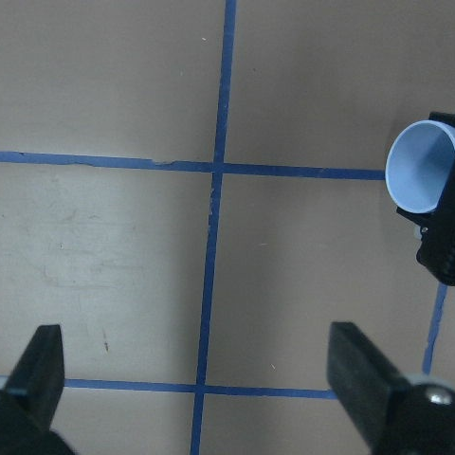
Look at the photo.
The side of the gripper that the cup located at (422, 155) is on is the right.
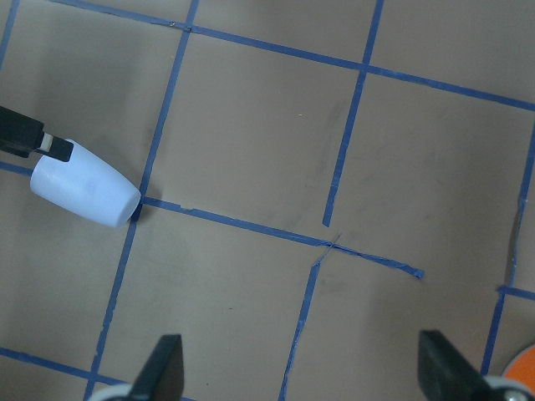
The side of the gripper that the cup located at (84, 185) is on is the left.
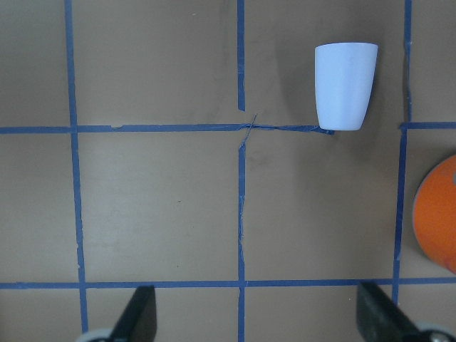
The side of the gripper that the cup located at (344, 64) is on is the right.
